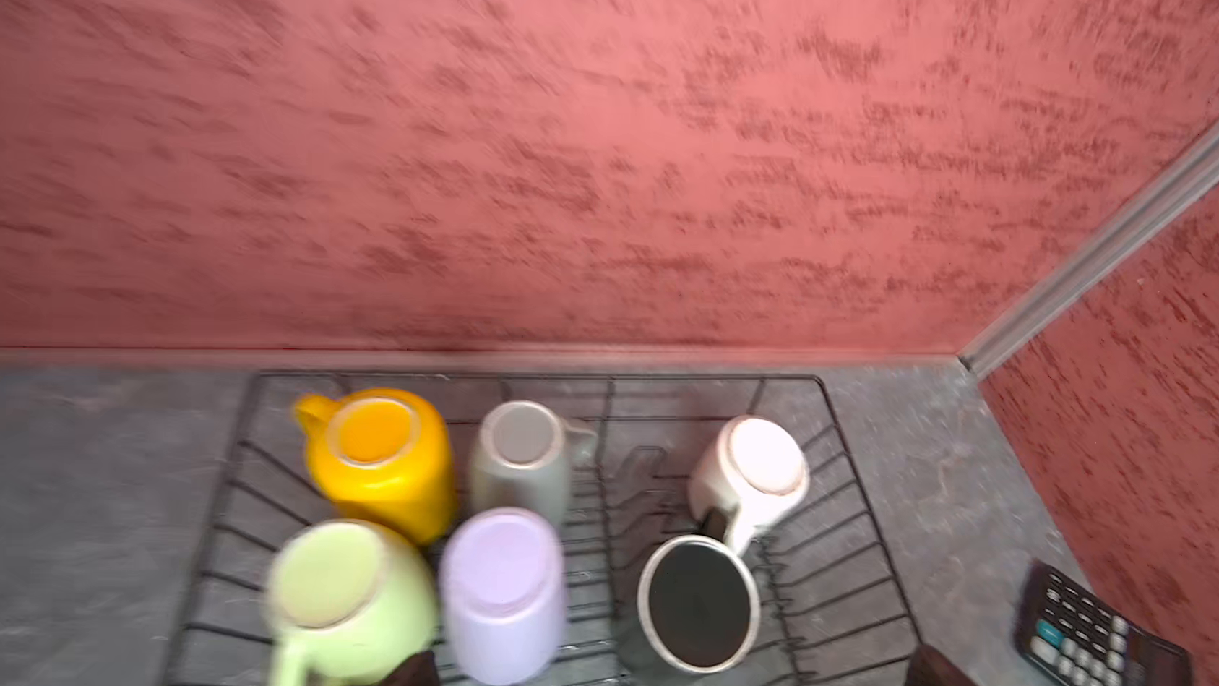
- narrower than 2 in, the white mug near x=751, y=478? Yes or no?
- no
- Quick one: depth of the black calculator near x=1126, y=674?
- About 0.48 m.
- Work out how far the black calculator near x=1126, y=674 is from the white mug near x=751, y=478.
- It's about 0.45 m.
